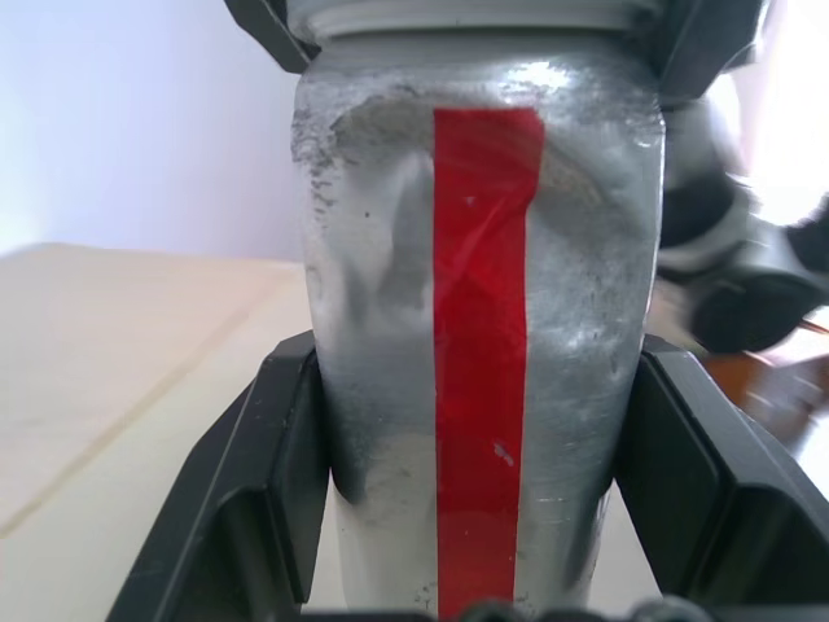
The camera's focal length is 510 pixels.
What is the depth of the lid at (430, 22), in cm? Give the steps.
True span ≈ 4.1 cm
Edge pixels: (289, 22), (636, 22)
Span in pixels = 636 - 289 = 347 px
Depth = focal length × true span / span in pixels = 510 × 4.1 / 347 = 6.0 cm
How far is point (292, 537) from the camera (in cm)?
6.2
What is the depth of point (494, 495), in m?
0.072
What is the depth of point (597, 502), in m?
0.080
